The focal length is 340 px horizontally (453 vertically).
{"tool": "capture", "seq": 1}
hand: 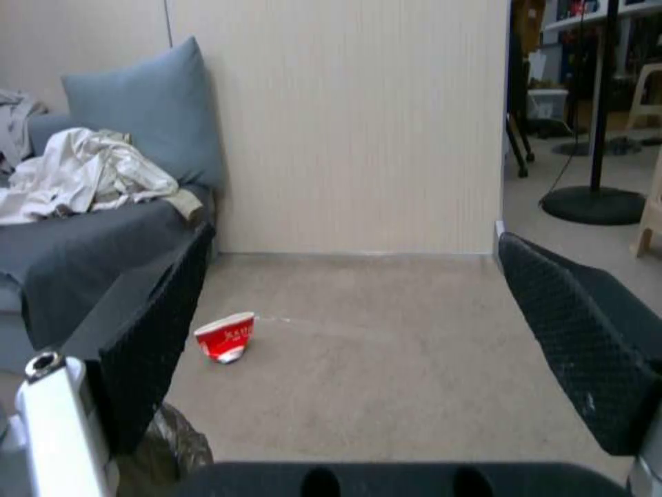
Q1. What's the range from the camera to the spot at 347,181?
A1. 1.34 m

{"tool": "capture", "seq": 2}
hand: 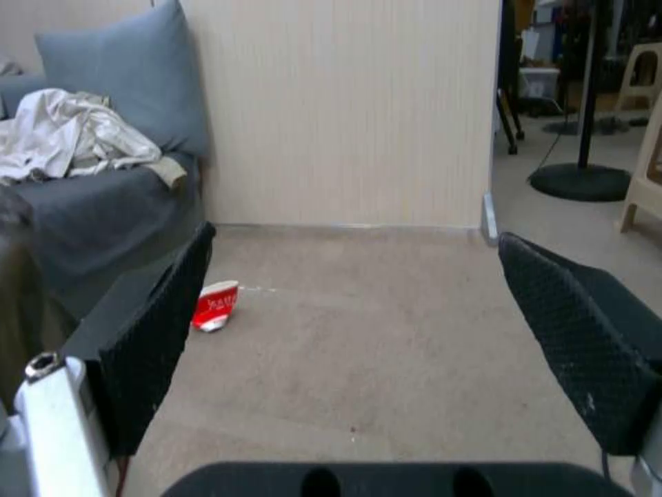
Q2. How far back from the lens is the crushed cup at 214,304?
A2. 0.90 m

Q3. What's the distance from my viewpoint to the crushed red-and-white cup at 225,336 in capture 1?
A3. 0.92 m

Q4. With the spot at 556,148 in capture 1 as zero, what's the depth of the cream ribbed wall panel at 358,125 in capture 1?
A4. -1.41 m

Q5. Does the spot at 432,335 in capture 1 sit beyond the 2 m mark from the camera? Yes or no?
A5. no

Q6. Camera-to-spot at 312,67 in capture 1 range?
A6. 1.26 m

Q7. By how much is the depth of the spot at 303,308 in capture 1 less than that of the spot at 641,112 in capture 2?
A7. 1.65 m

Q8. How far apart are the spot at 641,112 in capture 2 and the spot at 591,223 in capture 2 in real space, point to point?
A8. 2.33 m

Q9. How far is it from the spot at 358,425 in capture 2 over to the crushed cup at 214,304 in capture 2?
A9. 0.48 m

